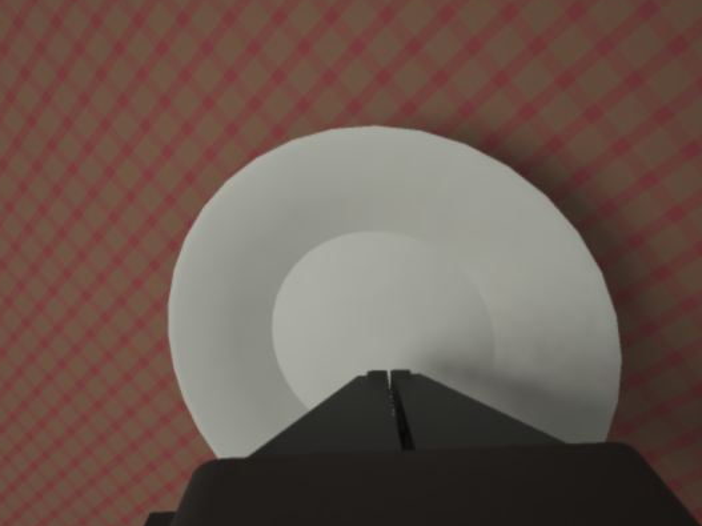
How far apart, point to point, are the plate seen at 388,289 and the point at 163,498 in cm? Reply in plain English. ~15.1 cm
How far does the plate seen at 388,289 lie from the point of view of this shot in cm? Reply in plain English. Depth: 13.7 cm.
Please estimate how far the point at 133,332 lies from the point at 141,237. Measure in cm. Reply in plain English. Best guess: 4.2 cm.
